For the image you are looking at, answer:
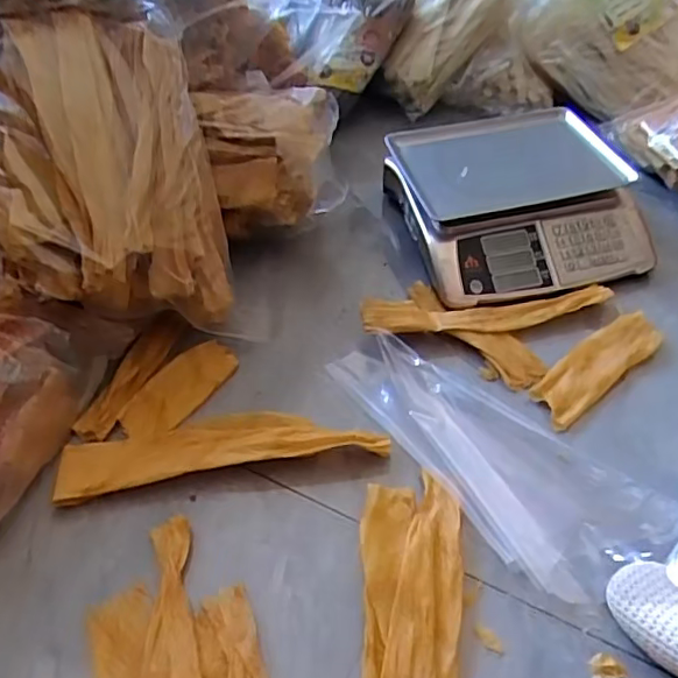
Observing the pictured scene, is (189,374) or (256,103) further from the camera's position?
(256,103)

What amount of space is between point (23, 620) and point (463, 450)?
1.648 feet

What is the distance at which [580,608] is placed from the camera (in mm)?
644

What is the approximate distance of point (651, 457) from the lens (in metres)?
0.77

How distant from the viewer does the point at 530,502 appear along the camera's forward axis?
27.93 inches

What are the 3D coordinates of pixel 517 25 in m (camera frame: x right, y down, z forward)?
(0.340, -0.597, 1.235)

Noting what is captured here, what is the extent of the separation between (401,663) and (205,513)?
262 millimetres

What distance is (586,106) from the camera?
118.8 cm

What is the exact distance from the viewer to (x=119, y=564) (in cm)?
69.7

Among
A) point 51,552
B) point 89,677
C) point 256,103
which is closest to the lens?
point 89,677

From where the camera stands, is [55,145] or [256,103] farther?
[256,103]

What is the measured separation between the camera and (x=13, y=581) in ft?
2.26

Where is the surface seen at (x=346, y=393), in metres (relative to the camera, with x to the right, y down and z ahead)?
(0.010, 0.070, 0.844)

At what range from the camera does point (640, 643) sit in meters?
0.61

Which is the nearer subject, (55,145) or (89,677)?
(89,677)

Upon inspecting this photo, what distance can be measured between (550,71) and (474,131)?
0.31m

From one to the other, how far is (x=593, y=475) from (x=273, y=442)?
36.2 cm

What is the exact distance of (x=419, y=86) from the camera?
3.976 ft

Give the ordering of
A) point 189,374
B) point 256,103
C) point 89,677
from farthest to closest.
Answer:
point 256,103, point 189,374, point 89,677

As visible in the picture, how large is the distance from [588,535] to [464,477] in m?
0.14

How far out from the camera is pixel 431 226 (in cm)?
93.1

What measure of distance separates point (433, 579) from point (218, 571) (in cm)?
21.8

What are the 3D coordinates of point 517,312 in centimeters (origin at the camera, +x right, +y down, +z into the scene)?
(24.8, -3.6, 90.0)
